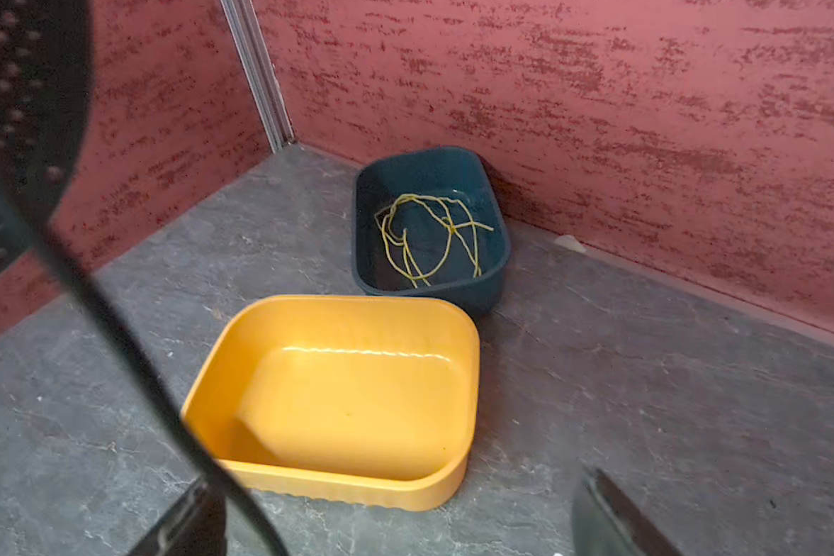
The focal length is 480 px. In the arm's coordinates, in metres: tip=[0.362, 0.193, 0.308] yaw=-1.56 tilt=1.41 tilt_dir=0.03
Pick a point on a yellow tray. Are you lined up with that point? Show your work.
Yellow tray: at (346, 489)
Spot straight below the gripper: below the picture
Gap right in the picture: about -0.071 m
Gap up in the picture: about 0.131 m
Picture right, in the arm's axes = (cos(yaw), sin(yaw)) = (cos(-1.56), sin(-1.56)) = (0.011, -1.000)
Picture up, in the arm's axes = (-sin(yaw), cos(yaw)) = (1.000, 0.011)
Move = gap right * picture right + gap up * picture up = -0.071 * (0.011, -1.000) + 0.131 * (1.000, 0.011) = (0.130, 0.072) m
Target = tip + move = (0.362, 0.193) + (0.130, 0.072) = (0.492, 0.265) m
Distance to move = sqrt(0.130^2 + 0.072^2) = 0.149 m
Lined up (within 0.02 m)? 0.149 >= 0.02, so no
